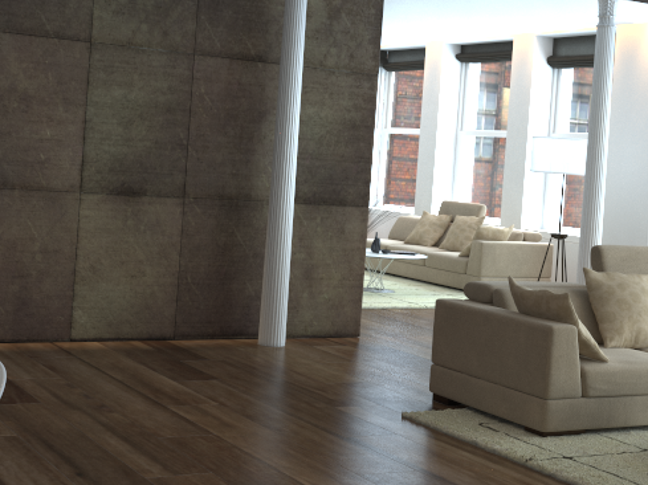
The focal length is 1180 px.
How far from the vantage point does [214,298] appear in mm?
8384

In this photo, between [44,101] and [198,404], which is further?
[44,101]

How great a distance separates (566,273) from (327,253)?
4.13m

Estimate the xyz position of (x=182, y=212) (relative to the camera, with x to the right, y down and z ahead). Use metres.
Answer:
(-0.99, -0.21, 8.20)

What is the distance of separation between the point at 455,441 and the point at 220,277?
2.98 meters

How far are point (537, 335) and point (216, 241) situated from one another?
9.83ft

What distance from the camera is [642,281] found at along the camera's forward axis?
7.00 m

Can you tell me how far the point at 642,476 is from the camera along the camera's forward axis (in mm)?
5391

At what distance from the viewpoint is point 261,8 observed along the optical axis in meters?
8.34

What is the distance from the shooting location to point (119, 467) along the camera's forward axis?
16.2 feet

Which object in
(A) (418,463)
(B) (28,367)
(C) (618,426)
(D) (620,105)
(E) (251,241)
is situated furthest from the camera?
(D) (620,105)

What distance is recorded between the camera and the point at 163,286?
8177 mm

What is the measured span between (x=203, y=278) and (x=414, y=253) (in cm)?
434

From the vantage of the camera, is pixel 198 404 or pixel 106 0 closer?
pixel 198 404

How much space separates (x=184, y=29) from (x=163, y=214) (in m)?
1.29

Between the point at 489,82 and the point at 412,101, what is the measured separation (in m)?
1.74

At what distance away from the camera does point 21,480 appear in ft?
15.3

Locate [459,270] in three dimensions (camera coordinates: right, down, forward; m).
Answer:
(1.46, 0.30, 12.77)

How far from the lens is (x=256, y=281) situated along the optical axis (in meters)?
8.54

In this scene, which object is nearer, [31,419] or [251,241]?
[31,419]

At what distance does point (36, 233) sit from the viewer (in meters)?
7.68

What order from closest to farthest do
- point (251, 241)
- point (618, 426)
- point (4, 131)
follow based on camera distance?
point (618, 426) < point (4, 131) < point (251, 241)

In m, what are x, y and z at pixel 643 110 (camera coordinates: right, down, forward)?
(3.39, -1.40, 12.48)
